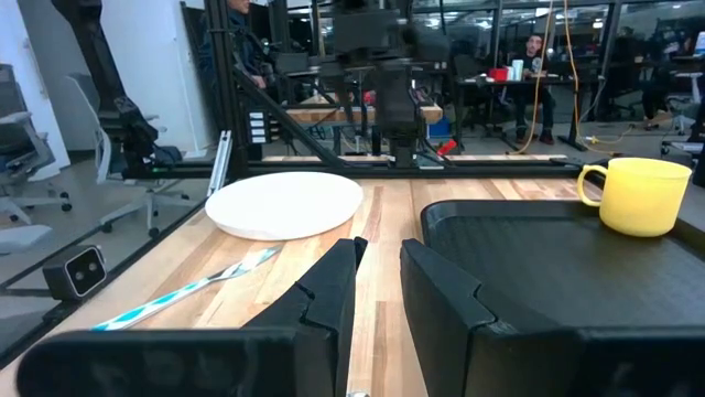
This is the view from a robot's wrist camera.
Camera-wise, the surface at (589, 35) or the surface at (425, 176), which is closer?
The surface at (425, 176)
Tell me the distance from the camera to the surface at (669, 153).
3.31 m
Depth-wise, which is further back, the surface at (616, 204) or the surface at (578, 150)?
The surface at (578, 150)
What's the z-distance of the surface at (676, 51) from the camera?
3.61 m
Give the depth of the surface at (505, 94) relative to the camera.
3.63 m
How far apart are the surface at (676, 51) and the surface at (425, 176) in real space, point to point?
4.50 m
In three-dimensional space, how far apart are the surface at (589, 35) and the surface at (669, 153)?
1.34 m
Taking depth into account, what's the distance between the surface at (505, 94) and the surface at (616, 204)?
3.54 m
